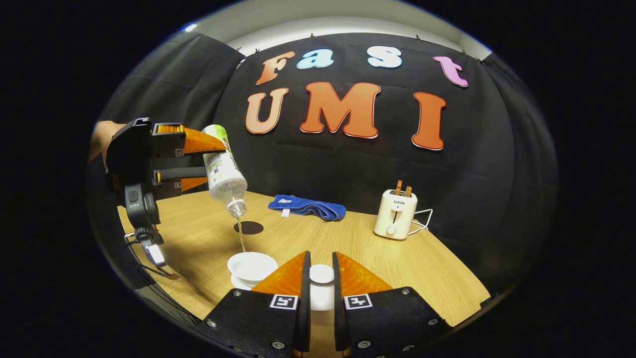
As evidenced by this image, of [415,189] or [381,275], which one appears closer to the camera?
[381,275]

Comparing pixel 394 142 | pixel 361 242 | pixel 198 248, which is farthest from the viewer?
pixel 394 142

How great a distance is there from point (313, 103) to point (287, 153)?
303 mm

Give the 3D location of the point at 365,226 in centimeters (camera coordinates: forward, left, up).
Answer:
(55.9, -17.0, -18.5)

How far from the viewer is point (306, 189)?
2.442 feet

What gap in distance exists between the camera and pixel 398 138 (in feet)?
1.795

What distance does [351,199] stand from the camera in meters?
0.680

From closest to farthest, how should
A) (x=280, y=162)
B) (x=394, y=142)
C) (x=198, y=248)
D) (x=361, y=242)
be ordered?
(x=198, y=248)
(x=361, y=242)
(x=394, y=142)
(x=280, y=162)

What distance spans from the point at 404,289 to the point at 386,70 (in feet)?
2.734

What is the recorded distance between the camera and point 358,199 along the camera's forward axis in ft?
2.191

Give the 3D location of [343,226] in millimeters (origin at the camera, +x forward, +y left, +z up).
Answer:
(551, -84, -179)

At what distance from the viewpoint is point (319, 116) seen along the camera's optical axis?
0.651 meters

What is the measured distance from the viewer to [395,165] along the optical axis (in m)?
0.577

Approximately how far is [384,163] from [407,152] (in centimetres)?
11.0

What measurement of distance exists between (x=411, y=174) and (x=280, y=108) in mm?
709

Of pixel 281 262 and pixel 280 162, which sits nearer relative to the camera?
pixel 281 262

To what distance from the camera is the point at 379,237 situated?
45.9 cm

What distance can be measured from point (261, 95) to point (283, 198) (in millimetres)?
668

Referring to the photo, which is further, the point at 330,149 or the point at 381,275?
the point at 330,149

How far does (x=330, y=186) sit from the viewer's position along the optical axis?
0.698 m

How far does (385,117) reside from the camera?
0.549 metres

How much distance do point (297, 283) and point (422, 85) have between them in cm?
81.5

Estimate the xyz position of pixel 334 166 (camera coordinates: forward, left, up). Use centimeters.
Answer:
(67.4, -5.9, 8.0)
